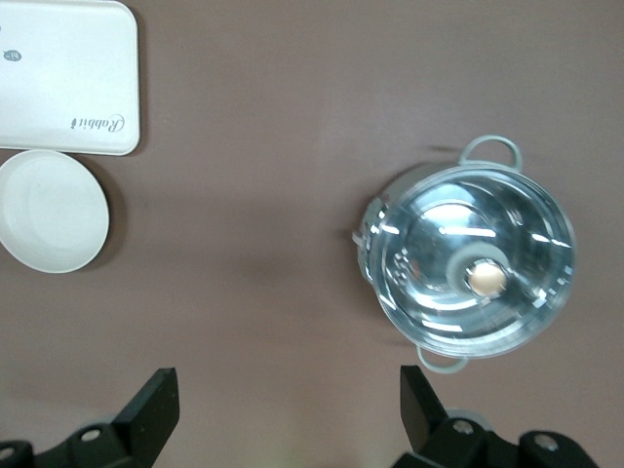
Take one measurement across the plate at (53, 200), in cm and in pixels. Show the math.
True size ≈ 19.8 cm
Opposite edges: (54, 151), (54, 272)
Size in the image = 272 − 151 = 121 px
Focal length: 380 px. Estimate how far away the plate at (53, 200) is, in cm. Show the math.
Distance from the camera = focal length × true size / size in the image = 380 × 19.8 / 121 = 62.2 cm
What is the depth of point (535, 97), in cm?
53.7
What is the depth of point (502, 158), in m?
0.556
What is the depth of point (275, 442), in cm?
67.3
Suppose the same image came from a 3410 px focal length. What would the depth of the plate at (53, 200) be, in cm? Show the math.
Distance from the camera = focal length × true size / size in the image = 3410 × 19.8 / 121 = 558.0 cm
